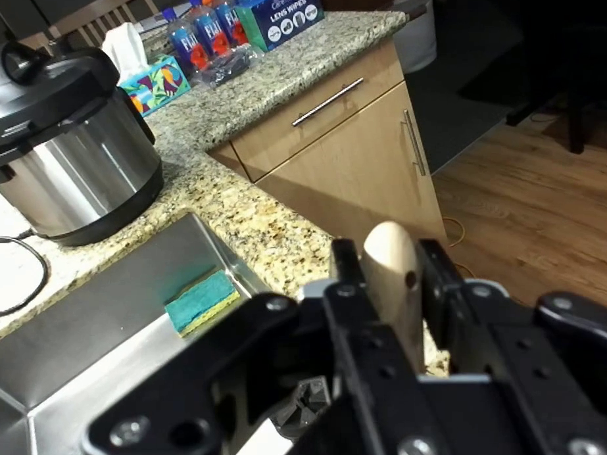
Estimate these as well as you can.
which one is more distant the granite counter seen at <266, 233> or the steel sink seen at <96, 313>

steel sink

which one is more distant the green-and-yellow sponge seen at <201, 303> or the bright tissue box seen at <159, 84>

bright tissue box

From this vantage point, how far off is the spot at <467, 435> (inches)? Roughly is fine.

3

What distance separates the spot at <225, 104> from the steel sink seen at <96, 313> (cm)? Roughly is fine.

52

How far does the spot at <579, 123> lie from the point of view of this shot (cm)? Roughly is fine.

169

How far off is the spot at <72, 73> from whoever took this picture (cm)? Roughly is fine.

67

